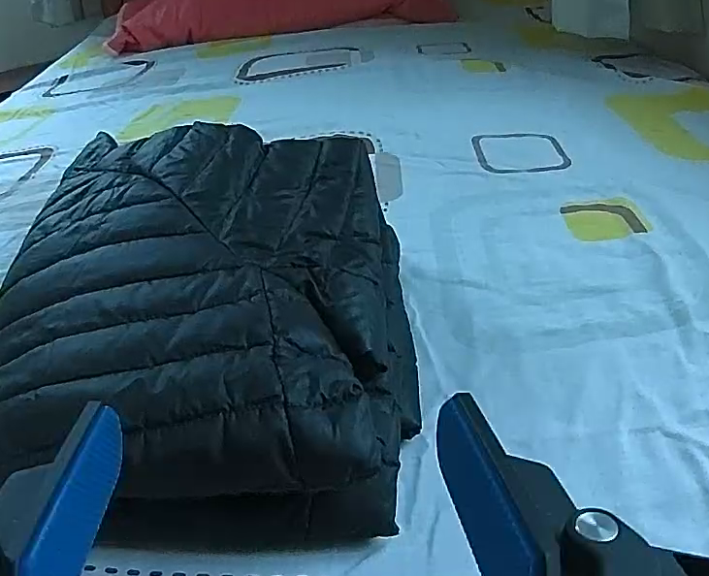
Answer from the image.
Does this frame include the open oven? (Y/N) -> N
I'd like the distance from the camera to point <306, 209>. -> Point <306, 209> sits about 389 mm away.
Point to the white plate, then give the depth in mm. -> I don't see a white plate.
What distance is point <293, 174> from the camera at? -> Approximately 427 mm.
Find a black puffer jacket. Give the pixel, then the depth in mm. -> <203, 309>, 302 mm
